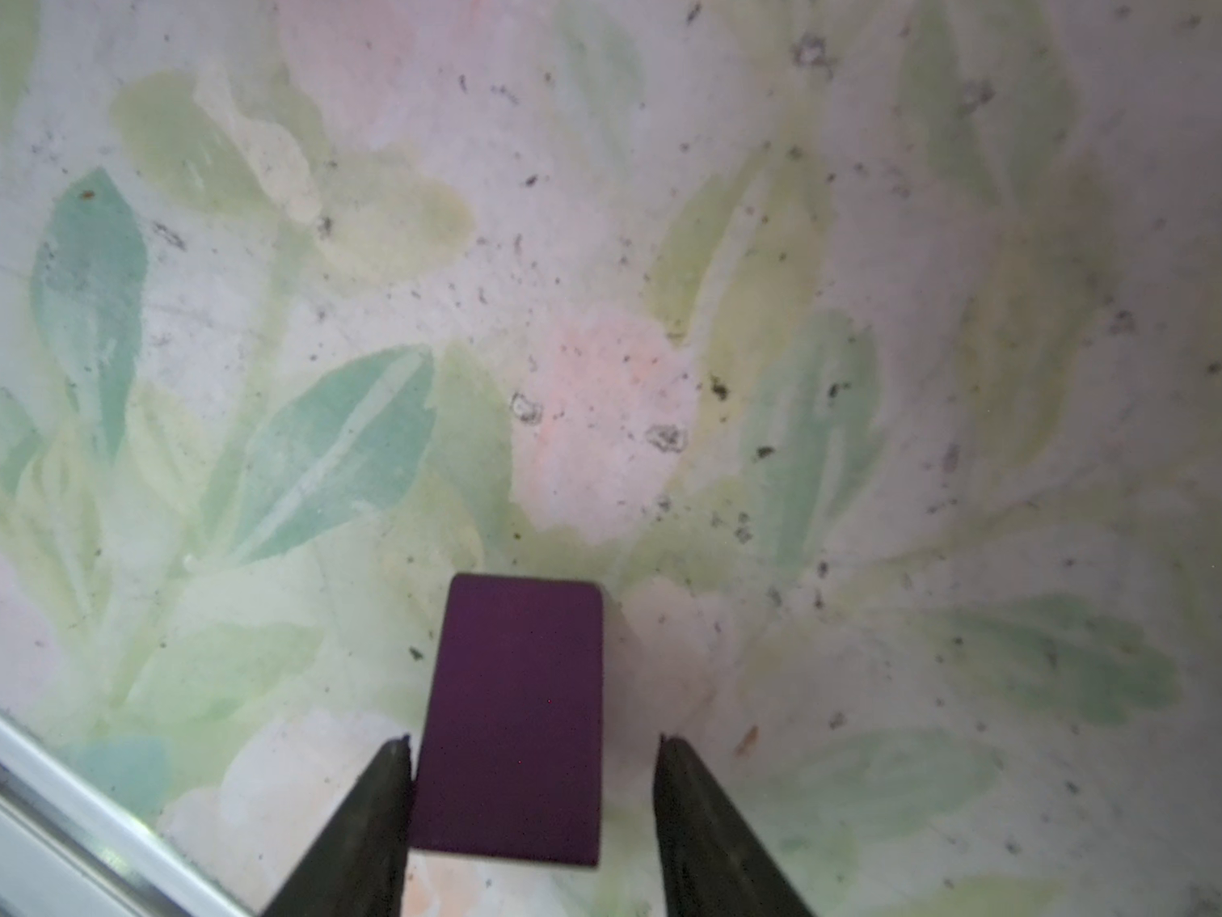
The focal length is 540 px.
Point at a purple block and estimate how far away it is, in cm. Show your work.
Position in the image: (508, 783)
Opposite edges: (428, 711), (601, 725)
Size in the image = √((601 - 428)² + (725 - 711)²) = 174 px
Physical size ≈ 2.8 cm
Distance = focal length × physical size / size in the image = 540 × 2.8 / 174 = 8.7 cm
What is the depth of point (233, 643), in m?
0.11
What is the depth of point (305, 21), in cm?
9.2
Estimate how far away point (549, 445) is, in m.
0.10
